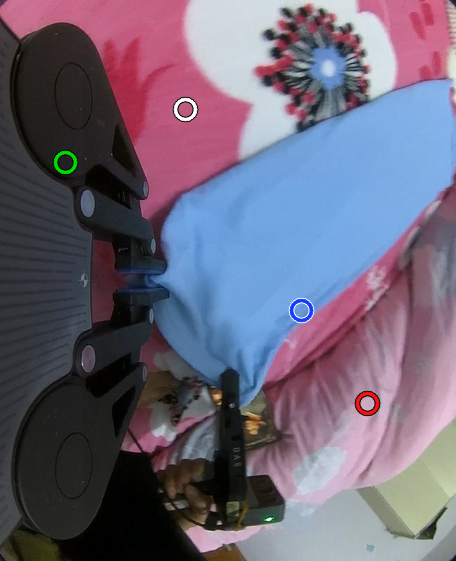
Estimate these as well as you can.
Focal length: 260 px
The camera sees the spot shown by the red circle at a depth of 0.356 m.
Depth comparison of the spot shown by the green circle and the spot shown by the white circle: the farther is the spot shown by the white circle.
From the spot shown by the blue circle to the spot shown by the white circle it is 0.262 m.
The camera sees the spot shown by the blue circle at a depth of 0.321 m.
